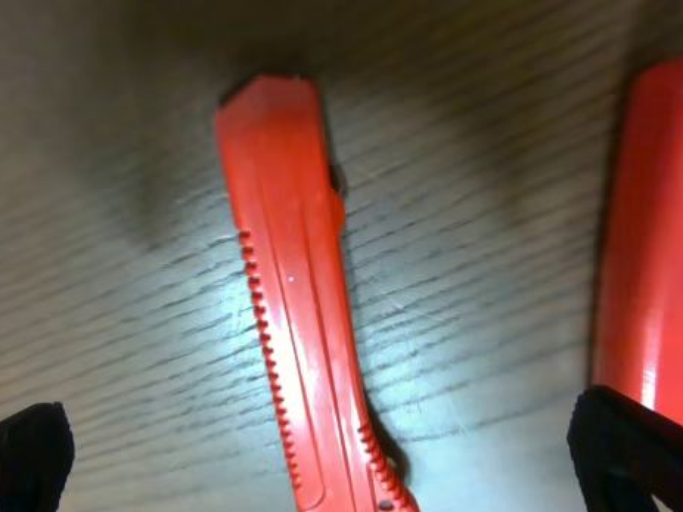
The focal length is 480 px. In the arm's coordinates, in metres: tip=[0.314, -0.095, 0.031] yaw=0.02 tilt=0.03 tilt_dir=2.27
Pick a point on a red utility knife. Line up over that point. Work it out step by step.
Red utility knife: pixel (303, 309)
Going straight down, the gripper lands at: (308, 354)
Error right in the picture: about -0.002 m
Error up in the picture: about 0.013 m
Picture right, in the arm's axes = (cos(yaw), sin(yaw)) = (cos(0.02), sin(0.02)) = (1.000, 0.020)
Picture up, in the arm's axes = (-sin(yaw), cos(yaw)) = (-0.020, 1.000)
Move = error right * picture right + error up * picture up = -0.002 * (1.000, 0.020) + 0.013 * (-0.020, 1.000) = (-0.002, 0.013) m
Goal = tip + move = (0.314, -0.095) + (-0.002, 0.013) = (0.312, -0.082) m
Distance to move = sqrt((-0.002)^2 + 0.013^2) = 0.013 m
Already lined up (within 0.02 m)? 0.013 < 0.02, so yes
